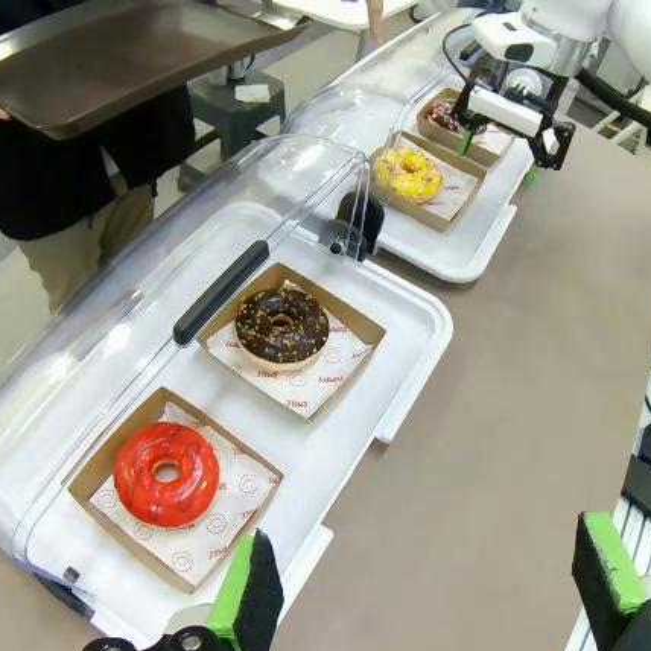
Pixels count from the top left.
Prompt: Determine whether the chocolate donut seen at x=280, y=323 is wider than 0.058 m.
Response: yes

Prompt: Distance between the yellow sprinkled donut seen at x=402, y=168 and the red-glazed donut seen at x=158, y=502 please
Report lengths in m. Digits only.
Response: 0.516

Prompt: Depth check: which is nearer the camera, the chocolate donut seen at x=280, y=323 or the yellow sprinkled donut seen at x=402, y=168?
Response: chocolate donut

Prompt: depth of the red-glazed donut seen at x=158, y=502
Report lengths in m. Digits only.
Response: 0.418

